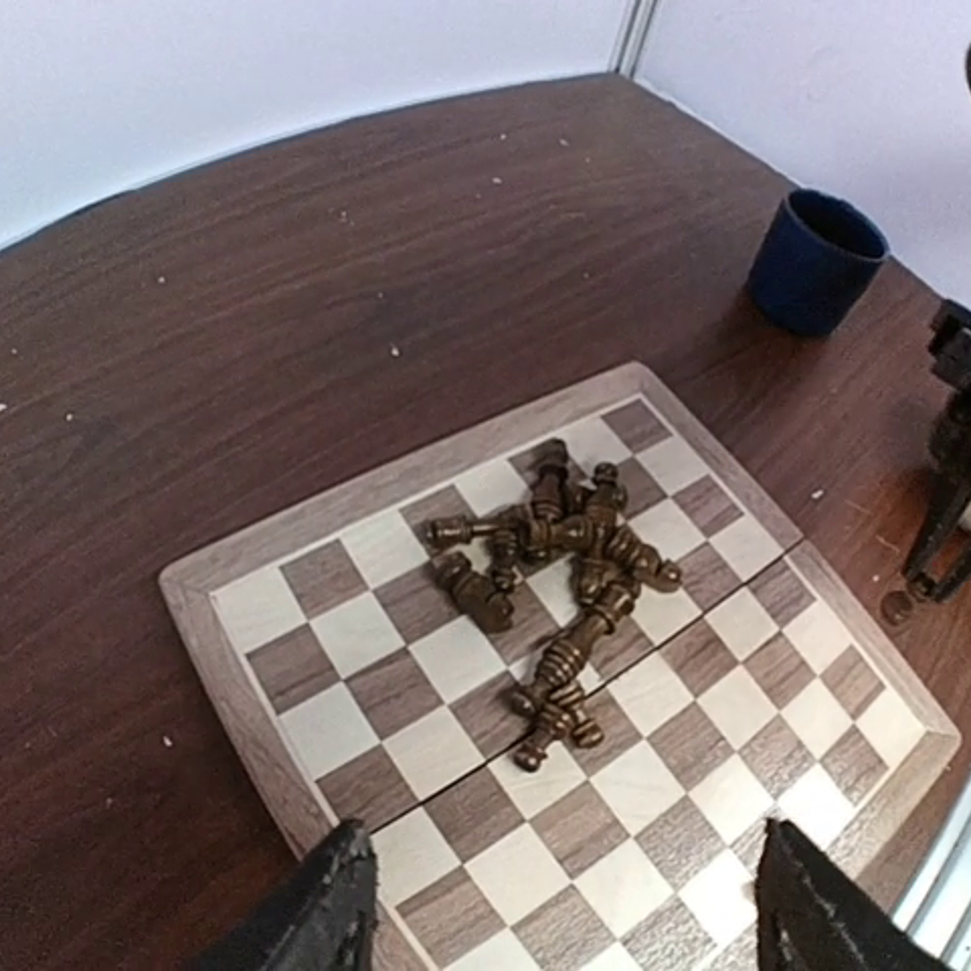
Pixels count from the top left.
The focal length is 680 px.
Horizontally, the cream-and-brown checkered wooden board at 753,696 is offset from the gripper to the right.
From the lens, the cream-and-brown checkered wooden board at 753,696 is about 29.4 centimeters away.
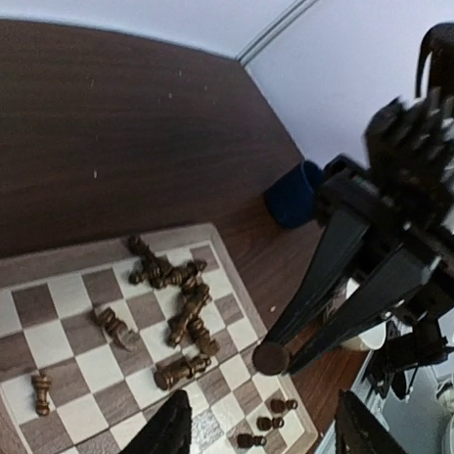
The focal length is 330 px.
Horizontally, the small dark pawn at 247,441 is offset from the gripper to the left.
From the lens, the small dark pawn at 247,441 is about 26.4 centimeters away.
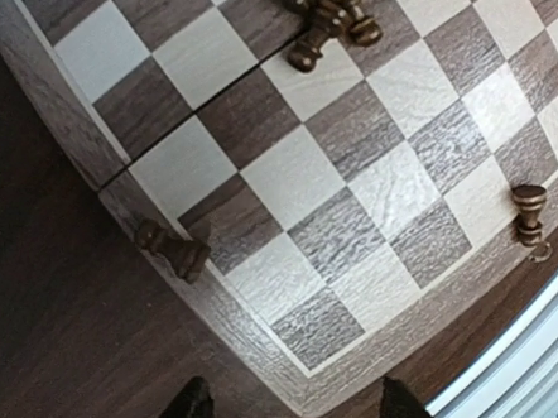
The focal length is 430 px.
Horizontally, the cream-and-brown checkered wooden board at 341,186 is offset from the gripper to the right.
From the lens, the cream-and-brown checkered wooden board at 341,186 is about 16.7 centimeters away.
